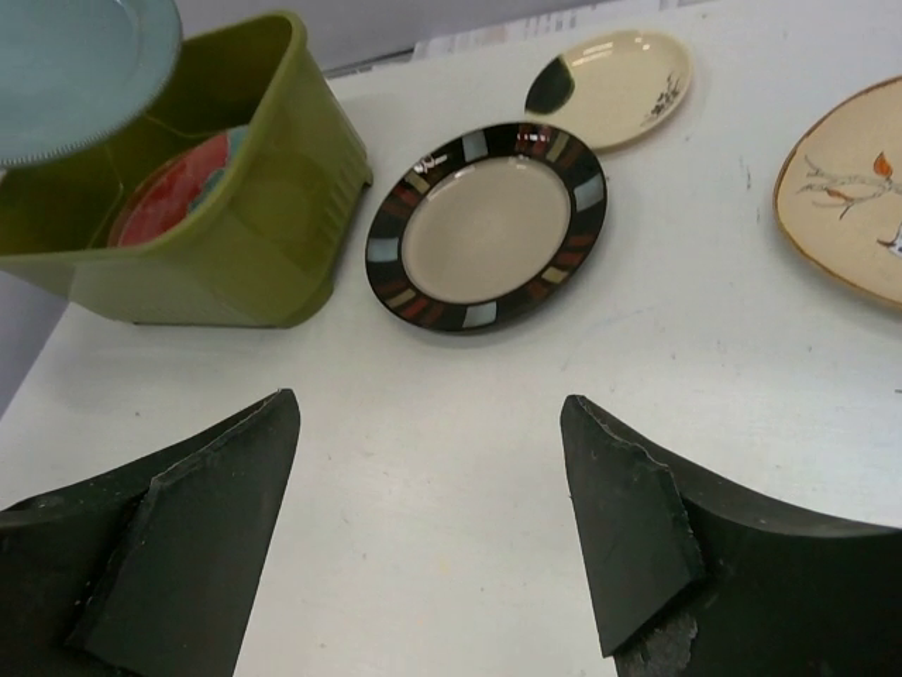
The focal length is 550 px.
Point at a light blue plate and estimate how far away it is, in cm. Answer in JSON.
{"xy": [86, 64], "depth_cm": 38.8}
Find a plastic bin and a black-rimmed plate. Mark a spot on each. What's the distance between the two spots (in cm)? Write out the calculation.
Plastic bin: at (248, 261), depth ≈ 45.6 cm
Black-rimmed plate: at (493, 219), depth ≈ 49.6 cm
Gap across the image ≈ 21.1 cm
Depth gap = 49.6 - 45.6 = 4.0 cm
Straight-line distance = √(gap across the image² + depth gap²) = √(21.1² + 4.0²) = 21.5 cm
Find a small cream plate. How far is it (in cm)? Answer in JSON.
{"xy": [609, 90], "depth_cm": 52.0}
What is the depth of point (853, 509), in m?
0.304
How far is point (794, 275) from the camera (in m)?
0.376
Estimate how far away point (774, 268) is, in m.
0.383
